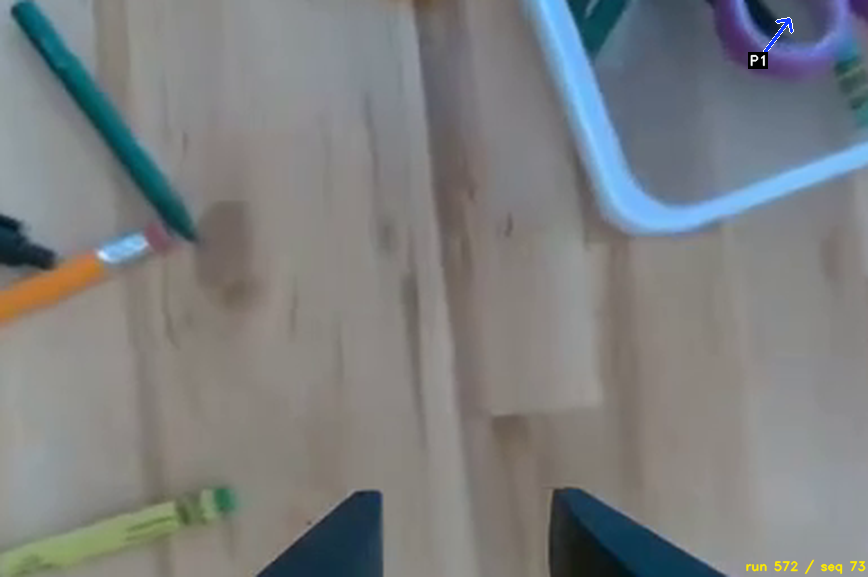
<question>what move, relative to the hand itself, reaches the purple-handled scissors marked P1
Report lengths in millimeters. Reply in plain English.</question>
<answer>Seen from the gripper's frame, the fingertips reach the purple-handled scissors marked P1 by moving 113 millimetres to the right, 85 millimetres up and 159 millimetres forward.</answer>
